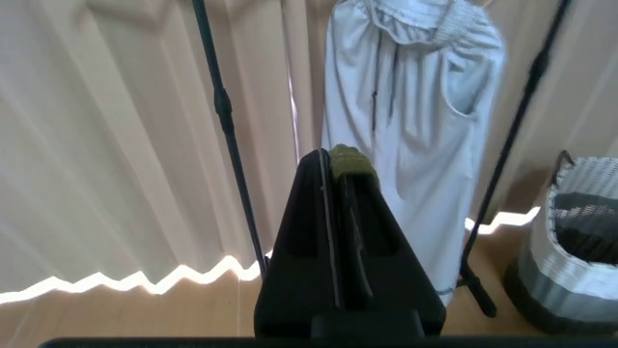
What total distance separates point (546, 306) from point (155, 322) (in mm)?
1318

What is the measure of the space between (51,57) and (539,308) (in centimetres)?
147.8

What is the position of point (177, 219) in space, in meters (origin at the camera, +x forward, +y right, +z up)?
(1.079, -0.431, -0.160)

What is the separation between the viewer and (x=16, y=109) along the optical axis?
76.3 centimetres

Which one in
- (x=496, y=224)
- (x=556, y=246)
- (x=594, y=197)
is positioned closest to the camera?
(x=556, y=246)

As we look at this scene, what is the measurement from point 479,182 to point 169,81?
1.109 meters

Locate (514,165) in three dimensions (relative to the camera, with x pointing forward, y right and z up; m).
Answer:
(1.147, 0.776, 0.026)

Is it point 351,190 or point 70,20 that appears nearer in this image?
point 351,190

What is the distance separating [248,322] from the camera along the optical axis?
1153mm

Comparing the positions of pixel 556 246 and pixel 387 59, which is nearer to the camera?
pixel 387 59

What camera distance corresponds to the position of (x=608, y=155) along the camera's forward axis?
1227mm

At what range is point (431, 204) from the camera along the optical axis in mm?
722

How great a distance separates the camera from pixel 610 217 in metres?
1.097

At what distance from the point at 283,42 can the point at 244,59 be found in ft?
0.403

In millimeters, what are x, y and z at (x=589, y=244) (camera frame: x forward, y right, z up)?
(1150, 1063, -265)

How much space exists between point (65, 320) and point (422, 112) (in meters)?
1.487

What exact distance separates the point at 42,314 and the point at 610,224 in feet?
7.128

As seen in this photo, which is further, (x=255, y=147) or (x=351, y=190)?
(x=255, y=147)

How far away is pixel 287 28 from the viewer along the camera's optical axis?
719 mm

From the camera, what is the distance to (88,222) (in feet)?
3.431

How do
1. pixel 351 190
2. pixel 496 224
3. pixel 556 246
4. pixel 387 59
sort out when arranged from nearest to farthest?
pixel 351 190 < pixel 387 59 < pixel 556 246 < pixel 496 224

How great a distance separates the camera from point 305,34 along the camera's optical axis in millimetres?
719

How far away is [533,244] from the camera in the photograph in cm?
88.8
